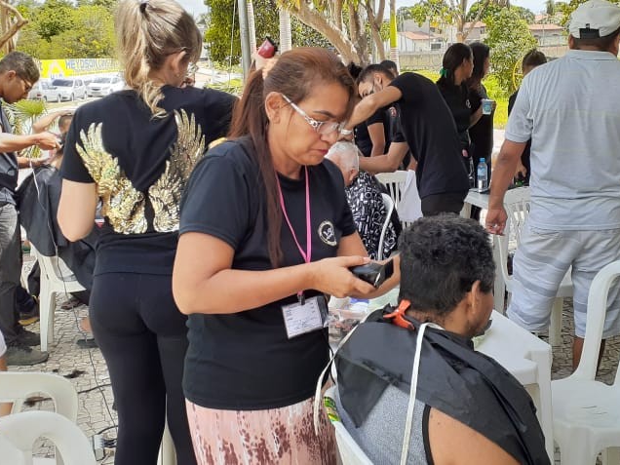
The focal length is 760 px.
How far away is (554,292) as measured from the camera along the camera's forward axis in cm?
337

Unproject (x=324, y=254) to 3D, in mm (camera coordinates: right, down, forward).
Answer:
(32, 50, 1678)

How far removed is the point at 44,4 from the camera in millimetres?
35581

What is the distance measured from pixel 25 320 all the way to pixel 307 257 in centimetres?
425

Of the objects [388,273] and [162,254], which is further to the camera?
[162,254]

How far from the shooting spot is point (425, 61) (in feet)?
160

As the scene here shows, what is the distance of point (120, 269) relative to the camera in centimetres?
212

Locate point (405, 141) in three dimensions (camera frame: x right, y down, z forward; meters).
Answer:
(0.60, -0.57, 4.75)

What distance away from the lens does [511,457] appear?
1.41 m

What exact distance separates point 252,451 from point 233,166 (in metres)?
0.62

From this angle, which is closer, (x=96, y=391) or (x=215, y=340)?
(x=215, y=340)

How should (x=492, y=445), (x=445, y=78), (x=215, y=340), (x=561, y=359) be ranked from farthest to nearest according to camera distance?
(x=445, y=78)
(x=561, y=359)
(x=215, y=340)
(x=492, y=445)

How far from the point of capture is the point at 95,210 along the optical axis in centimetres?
219

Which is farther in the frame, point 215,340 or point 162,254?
point 162,254

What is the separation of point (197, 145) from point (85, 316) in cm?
352

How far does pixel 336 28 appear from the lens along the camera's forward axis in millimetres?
14460

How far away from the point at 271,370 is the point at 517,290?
2174 mm

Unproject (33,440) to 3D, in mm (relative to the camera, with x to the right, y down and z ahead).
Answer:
(-652, 493, 1877)

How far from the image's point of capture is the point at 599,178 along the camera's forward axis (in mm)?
3130

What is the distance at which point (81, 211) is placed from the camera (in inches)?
85.5

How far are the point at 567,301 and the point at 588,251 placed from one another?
218 centimetres

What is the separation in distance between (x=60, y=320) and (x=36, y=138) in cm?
177

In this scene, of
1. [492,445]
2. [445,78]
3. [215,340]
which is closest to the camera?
[492,445]
